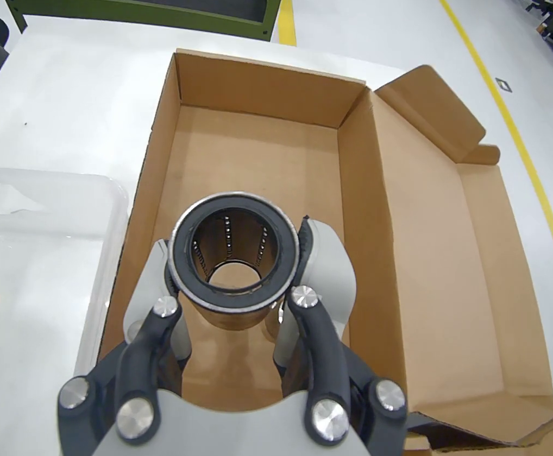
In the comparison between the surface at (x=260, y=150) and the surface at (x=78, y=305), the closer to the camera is the surface at (x=78, y=305).
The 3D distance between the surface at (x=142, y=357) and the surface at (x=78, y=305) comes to 8.1 inches.
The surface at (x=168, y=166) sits 11.0 inches from the camera.
